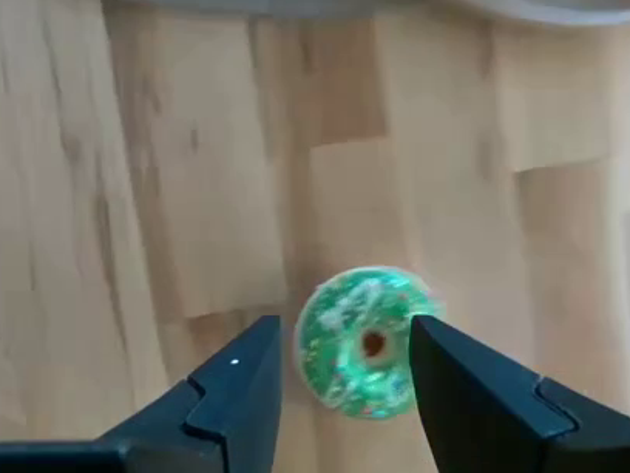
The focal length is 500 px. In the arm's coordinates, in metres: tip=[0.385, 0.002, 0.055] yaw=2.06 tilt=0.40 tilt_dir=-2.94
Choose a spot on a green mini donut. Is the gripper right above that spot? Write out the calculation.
Green mini donut: at (362, 308)
Spot straight below the gripper: (321, 313)
Offset right in the image ~ 0.013 m
Offset up in the image ~ 0.002 m
Image right, in the arm's axes = (cos(yaw), sin(yaw)) = (cos(2.06), sin(2.06)) = (-0.470, 0.883)
Image up, in the arm's axes = (-sin(yaw), cos(yaw)) = (-0.883, -0.470)
Move = offset right * image right + offset up * image up = 0.013 * (-0.470, 0.883) + 0.002 * (-0.883, -0.470) = (-0.008, 0.011) m
Goal = tip + move = (0.385, 0.002) + (-0.008, 0.011) = (0.377, 0.013) m
Length of the move = sqrt((-0.008)**2 + 0.011**2) = 0.014 m
Lined up (within 0.02 m)? 0.014 < 0.02, so yes
